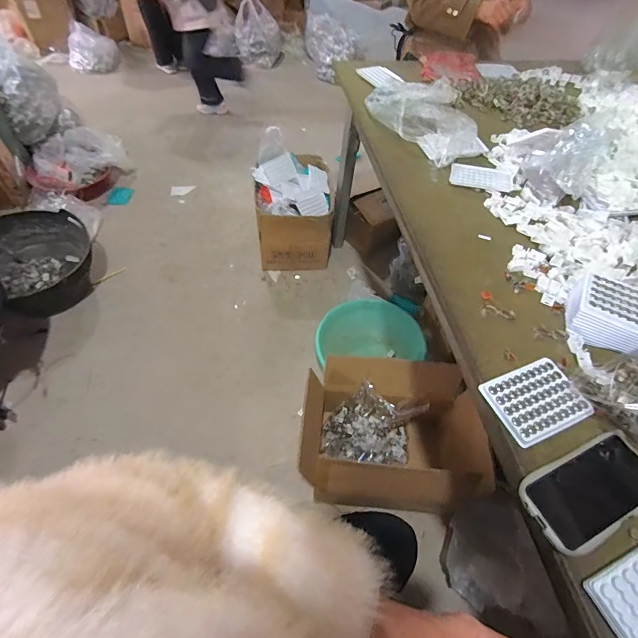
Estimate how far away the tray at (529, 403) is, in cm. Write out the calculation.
Opposite edges: (499, 419), (572, 382)
Physical span ≈ 11.3 cm
Span in pixels = √((572 − 499)² + (419 − 382)²) = 82 px
Focal length ≈ 380 px
Depth = focal length × physical span ÷ span in pixels = 380 × 11.3 ÷ 82 = 52.4 cm
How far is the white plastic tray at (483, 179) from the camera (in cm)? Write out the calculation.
Opposite edges: (449, 176), (517, 185)
Physical span ≈ 15.1 cm
Span in pixels = √((517 − 449)² + (185 − 176)²) = 69 px
Depth = focal length × physical span ÷ span in pixels = 380 × 15.1 ÷ 69 = 83.2 cm
